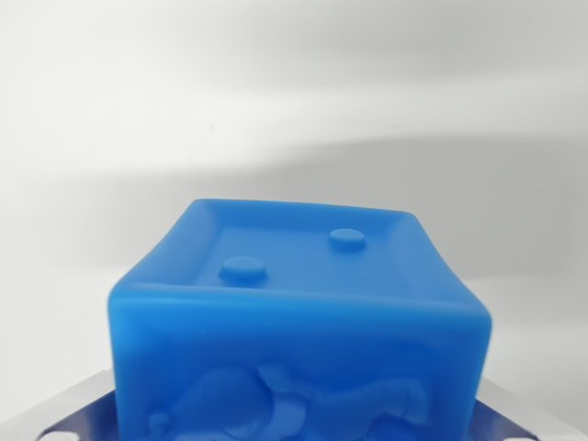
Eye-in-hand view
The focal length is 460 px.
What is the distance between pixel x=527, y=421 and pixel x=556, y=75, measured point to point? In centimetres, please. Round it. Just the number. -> 13
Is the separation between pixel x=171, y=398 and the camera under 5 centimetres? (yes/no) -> No
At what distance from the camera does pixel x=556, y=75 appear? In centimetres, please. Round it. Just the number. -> 17
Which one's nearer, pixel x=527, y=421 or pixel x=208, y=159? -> pixel x=527, y=421
